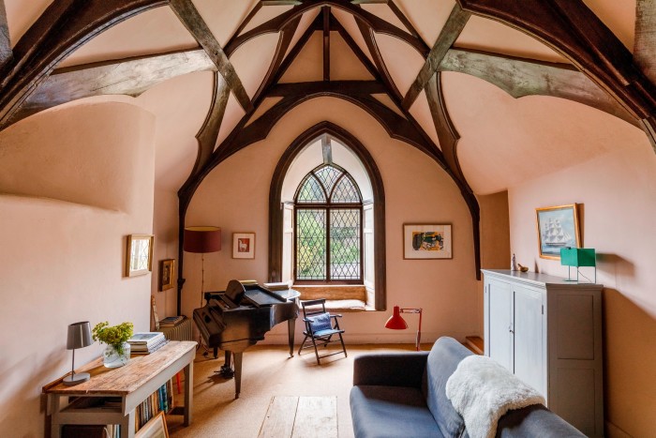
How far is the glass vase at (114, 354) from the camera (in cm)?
263.1
